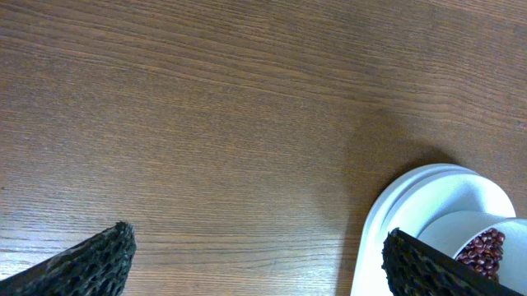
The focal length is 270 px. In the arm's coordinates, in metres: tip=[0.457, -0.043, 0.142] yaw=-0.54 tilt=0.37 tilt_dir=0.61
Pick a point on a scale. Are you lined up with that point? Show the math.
Scale: at (387, 215)
Going straight down, the gripper lands at: (236, 165)
Error right in the picture ≈ 0.135 m
Error up in the picture ≈ -0.043 m
Picture right, in the arm's axes = (cos(yaw), sin(yaw)) = (cos(-0.54), sin(-0.54)) = (0.858, -0.514)
Picture up, in the arm's axes = (-sin(yaw), cos(yaw)) = (0.514, 0.858)
Move = error right * picture right + error up * picture up = 0.135 * (0.858, -0.514) + (-0.043) * (0.514, 0.858) = (0.094, -0.106) m
Target = tip + move = (0.457, -0.043) + (0.094, -0.106) = (0.551, -0.149) m
Length of the move = sqrt(0.094^2 + (-0.106)^2) = 0.142 m
Lined up (within 0.02 m)? 0.142 >= 0.02, so no
